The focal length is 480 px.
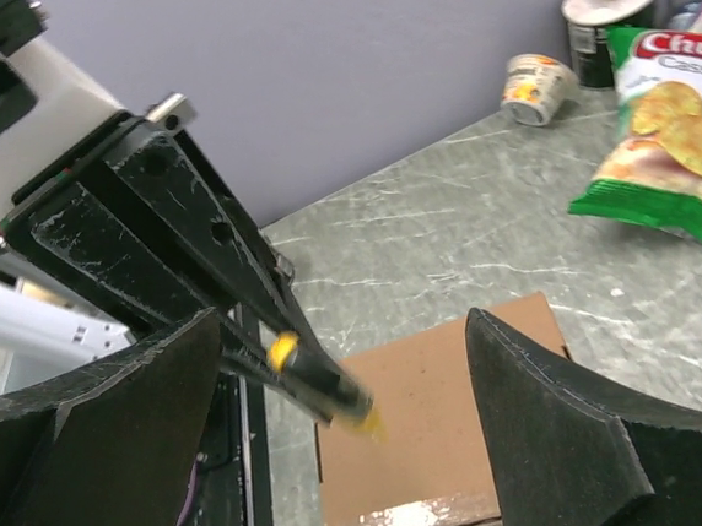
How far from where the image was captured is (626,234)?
0.52 meters

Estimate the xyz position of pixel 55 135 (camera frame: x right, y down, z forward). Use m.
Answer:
(-0.099, -0.043, 0.161)

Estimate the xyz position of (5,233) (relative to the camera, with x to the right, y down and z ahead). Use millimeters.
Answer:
(-109, -9, 153)

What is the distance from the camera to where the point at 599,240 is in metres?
0.53

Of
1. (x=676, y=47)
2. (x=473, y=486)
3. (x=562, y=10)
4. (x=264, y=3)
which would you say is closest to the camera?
(x=473, y=486)

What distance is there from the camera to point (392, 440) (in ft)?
1.50

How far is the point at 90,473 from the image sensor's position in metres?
0.08

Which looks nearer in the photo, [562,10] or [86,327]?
[86,327]

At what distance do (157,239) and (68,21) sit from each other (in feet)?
1.70

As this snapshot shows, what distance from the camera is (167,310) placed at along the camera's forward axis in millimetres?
174

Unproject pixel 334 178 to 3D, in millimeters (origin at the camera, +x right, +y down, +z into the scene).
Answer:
(-27, -138, 785)

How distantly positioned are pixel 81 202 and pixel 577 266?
50.5cm

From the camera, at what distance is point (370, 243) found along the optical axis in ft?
2.23

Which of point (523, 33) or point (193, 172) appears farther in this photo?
point (523, 33)

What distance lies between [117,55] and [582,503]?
66.3 cm

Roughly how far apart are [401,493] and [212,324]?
35.5cm

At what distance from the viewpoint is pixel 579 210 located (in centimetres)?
48.4

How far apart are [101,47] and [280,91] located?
0.22 m

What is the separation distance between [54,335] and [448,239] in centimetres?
45.7

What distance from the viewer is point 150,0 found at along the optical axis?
538 millimetres

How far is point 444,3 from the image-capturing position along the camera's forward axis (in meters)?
0.60

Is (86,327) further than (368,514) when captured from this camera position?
Yes

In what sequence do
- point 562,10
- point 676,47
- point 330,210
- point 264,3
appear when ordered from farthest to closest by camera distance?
point 330,210 > point 562,10 > point 264,3 > point 676,47
